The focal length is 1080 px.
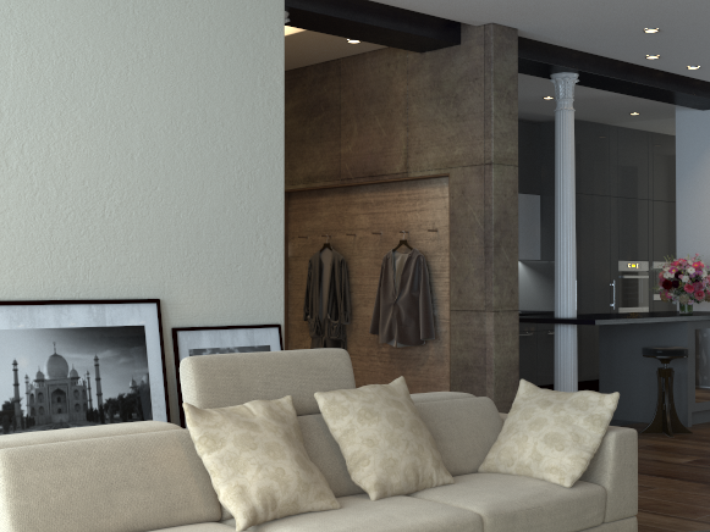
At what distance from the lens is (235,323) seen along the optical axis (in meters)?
5.94

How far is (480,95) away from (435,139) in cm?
51

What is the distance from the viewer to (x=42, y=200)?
5209 millimetres

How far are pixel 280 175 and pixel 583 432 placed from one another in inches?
96.5

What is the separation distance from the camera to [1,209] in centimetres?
508

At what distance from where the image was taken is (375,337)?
8.37 m

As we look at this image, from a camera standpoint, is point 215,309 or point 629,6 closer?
point 215,309

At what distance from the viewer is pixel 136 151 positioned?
218 inches

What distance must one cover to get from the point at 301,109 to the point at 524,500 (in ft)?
17.5

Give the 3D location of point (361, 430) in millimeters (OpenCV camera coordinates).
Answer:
(25, 638, 4214)

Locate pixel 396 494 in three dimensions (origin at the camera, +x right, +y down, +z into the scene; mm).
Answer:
(162, 887, 4201)

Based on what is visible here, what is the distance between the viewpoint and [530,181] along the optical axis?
11800mm

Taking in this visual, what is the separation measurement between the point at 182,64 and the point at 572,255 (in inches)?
158

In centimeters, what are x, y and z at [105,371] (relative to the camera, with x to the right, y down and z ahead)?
(-121, 52, 533)

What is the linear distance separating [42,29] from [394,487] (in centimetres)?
278

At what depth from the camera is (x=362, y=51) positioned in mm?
8322

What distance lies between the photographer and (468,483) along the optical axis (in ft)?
14.6

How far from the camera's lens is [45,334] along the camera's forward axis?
517cm

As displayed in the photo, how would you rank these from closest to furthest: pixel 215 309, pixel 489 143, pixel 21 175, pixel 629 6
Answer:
1. pixel 21 175
2. pixel 215 309
3. pixel 629 6
4. pixel 489 143

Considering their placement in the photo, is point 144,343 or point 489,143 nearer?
point 144,343

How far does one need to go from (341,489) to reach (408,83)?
440 centimetres

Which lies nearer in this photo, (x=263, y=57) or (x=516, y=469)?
(x=516, y=469)

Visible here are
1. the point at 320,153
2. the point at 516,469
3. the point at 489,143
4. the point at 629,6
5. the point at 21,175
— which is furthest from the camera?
the point at 320,153
